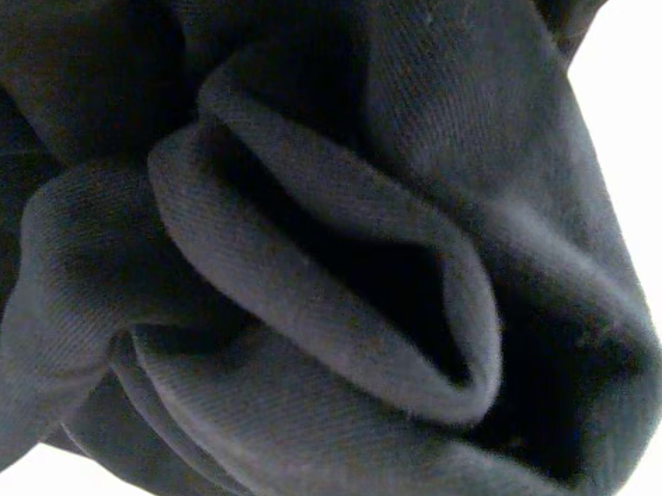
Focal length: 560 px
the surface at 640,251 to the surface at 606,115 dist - 15 cm
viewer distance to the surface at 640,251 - 60 cm
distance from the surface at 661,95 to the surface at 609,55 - 7 cm
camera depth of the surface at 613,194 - 60 cm
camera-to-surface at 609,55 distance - 63 cm
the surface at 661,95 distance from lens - 64 cm
